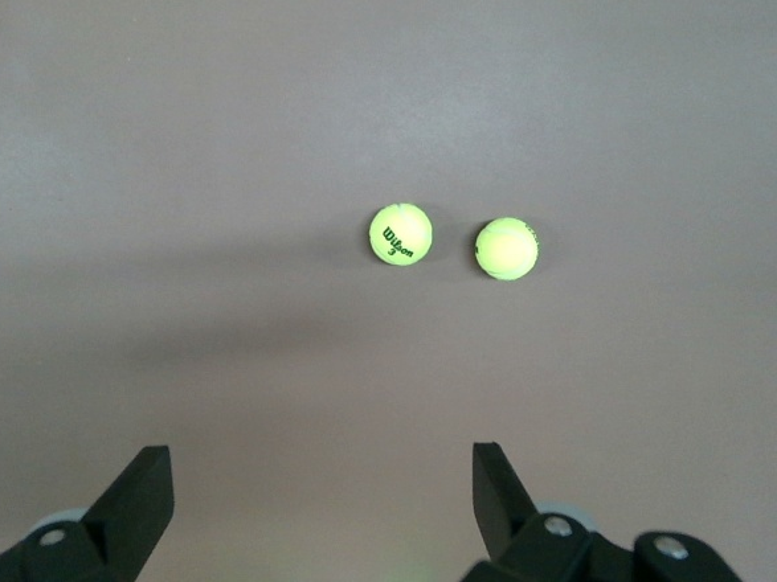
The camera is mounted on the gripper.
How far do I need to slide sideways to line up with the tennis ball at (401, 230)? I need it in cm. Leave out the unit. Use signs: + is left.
-6.1
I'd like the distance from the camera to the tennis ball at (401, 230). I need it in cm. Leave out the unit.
52.8
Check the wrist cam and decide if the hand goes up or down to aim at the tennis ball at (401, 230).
up
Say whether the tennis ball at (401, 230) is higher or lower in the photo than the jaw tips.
higher
